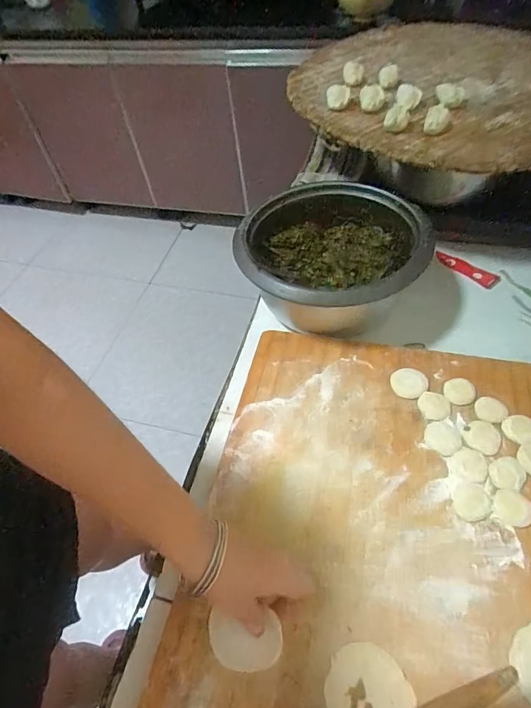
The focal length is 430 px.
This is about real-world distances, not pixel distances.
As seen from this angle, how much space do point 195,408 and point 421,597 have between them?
1.072m

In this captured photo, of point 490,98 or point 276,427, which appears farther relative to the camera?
point 490,98

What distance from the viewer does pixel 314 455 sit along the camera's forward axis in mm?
478

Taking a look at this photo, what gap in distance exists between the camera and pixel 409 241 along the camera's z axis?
60.1cm

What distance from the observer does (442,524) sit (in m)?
0.420

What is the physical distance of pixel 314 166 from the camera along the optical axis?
761 millimetres

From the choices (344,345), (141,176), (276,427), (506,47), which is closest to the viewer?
(276,427)

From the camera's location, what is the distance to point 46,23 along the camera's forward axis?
1.451 m

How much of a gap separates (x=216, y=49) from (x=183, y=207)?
0.733 meters

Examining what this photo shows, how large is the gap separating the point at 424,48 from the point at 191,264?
1.219 meters

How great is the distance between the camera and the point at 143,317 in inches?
70.15

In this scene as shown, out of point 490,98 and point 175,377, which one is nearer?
point 490,98

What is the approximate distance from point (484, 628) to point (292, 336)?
0.374 metres

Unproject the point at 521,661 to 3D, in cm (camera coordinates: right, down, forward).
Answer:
(20.8, 24.9, 34.7)

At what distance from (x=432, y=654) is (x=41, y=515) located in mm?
437

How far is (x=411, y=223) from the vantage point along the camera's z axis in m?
0.602

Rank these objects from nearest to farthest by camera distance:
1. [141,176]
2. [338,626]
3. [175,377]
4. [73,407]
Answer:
[73,407], [338,626], [175,377], [141,176]

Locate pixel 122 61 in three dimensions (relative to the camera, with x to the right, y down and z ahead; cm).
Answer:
(-48.0, -98.4, 144.0)

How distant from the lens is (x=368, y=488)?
0.449m

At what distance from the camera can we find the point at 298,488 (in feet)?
1.500

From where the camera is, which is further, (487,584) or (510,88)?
(510,88)

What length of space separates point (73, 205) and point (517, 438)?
2173mm

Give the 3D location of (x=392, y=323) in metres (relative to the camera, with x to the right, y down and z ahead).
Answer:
(0.220, -0.052, 0.740)
